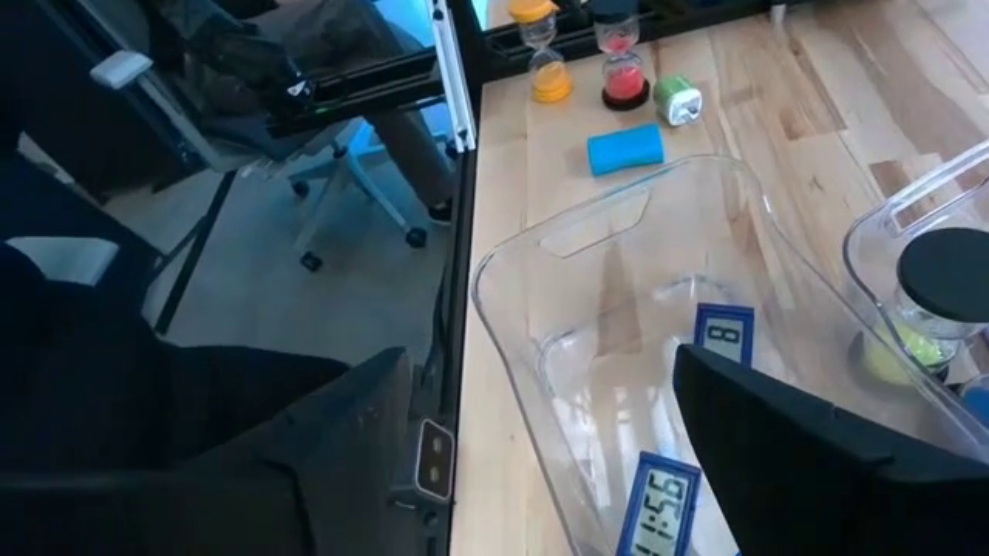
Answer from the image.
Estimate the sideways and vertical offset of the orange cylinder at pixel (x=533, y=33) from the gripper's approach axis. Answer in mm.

17mm to the right / 107mm up

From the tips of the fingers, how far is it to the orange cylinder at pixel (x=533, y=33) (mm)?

438mm

